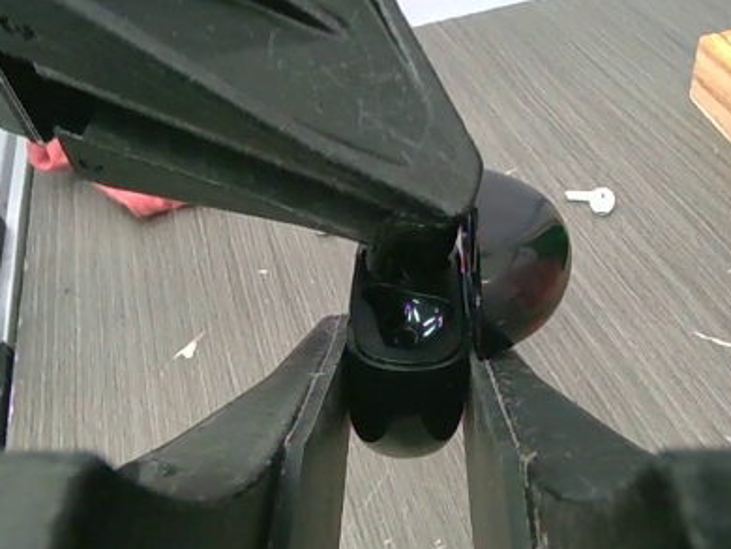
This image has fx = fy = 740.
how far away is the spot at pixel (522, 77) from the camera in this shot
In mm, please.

Roughly 593 mm

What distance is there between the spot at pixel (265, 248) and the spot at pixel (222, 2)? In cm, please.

Roughly 37.3 cm

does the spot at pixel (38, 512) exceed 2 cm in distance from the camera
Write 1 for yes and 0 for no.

1

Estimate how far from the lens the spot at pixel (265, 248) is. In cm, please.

Roughly 48.4 cm

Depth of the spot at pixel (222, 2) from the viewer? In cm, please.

Roughly 11.5 cm

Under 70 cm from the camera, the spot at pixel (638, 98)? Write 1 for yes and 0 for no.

1

